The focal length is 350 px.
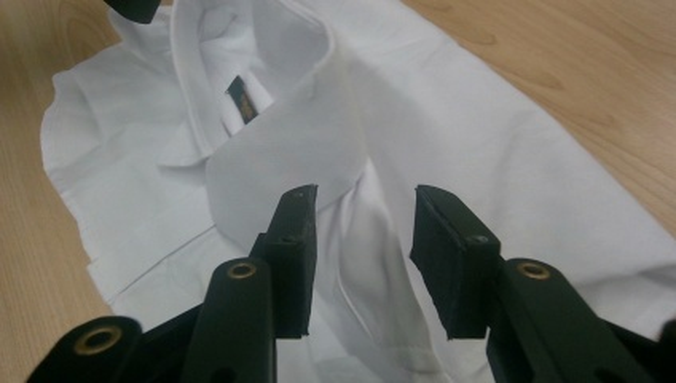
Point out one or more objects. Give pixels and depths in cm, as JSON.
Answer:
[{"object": "collar point", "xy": [278, 160], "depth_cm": 18.6}]

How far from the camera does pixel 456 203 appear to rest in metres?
0.089

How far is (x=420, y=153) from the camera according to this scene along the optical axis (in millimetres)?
182

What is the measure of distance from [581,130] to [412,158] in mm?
96

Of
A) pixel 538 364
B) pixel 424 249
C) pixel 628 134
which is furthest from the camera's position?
pixel 628 134

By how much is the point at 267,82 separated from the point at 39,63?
19.7 cm

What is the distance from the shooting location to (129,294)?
177 mm

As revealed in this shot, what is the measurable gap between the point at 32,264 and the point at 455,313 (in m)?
0.229

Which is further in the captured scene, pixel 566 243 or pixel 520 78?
pixel 520 78

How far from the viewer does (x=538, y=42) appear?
0.219 m

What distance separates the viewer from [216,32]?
0.231 meters

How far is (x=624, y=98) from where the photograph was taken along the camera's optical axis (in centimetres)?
19.5

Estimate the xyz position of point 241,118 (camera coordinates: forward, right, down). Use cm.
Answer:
(21.0, -5.8, -4.4)

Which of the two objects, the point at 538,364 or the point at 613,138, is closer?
the point at 538,364

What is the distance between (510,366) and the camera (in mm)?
62

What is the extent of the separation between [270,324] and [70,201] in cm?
21.3

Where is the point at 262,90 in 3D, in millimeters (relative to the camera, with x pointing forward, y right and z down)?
(216, -47, -63)

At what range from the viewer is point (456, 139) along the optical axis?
181 millimetres
